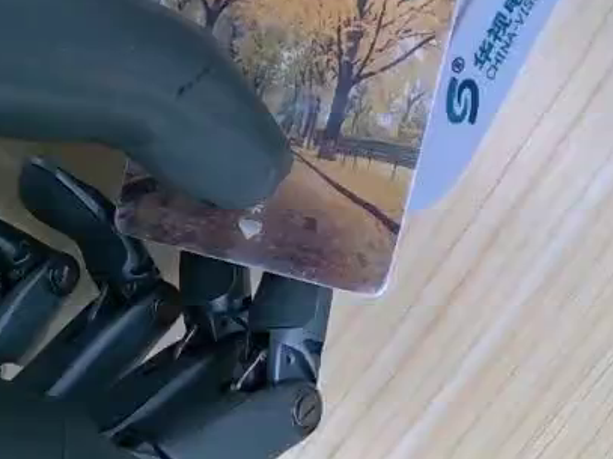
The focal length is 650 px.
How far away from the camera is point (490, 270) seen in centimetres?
15.5

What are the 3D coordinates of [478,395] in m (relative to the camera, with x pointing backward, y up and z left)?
(-0.160, -0.041, -0.042)

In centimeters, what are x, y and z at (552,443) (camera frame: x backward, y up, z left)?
(-16.4, -5.4, -6.1)

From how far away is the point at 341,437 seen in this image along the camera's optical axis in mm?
156

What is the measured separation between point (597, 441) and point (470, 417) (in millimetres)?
35

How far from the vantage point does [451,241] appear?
0.153m

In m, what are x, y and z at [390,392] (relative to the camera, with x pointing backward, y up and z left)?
(-0.157, -0.039, -0.020)

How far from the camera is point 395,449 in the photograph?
15.9cm

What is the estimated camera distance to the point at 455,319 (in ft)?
0.512

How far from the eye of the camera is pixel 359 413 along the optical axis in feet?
0.513

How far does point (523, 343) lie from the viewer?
15.9 cm

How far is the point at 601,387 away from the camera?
6.45 inches

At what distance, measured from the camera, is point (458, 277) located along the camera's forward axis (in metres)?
0.155
